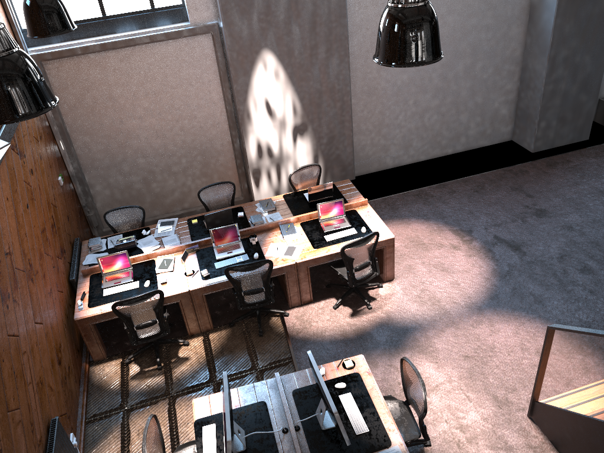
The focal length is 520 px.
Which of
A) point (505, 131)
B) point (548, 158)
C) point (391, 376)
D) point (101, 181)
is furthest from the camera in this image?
point (505, 131)

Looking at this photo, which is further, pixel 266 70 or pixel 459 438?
pixel 266 70

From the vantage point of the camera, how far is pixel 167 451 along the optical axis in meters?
5.44

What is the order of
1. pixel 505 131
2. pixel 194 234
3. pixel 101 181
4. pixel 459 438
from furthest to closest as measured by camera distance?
pixel 505 131, pixel 101 181, pixel 194 234, pixel 459 438

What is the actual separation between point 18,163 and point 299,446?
4361mm

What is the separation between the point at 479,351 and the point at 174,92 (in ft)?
18.9

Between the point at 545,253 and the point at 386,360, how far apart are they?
3062mm

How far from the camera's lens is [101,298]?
21.1 feet

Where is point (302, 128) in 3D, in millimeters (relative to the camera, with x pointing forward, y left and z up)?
(8715, -5, 1636)

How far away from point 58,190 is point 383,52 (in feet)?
18.7

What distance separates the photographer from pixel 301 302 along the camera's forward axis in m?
7.07

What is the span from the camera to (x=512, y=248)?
25.0 ft

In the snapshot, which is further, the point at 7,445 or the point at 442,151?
the point at 442,151

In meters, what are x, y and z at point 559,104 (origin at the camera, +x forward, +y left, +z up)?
(9.58, -4.71, 2.24)

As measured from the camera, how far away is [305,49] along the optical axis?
8035 millimetres

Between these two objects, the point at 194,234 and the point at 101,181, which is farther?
the point at 101,181

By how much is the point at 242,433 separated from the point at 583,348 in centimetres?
296

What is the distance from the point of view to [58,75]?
7551mm

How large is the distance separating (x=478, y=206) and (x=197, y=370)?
17.1 ft

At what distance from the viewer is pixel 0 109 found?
9.30 feet

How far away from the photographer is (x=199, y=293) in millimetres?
6492

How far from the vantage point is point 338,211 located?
24.1 feet

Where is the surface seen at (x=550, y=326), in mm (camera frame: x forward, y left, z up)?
(4610, -2191, -881)
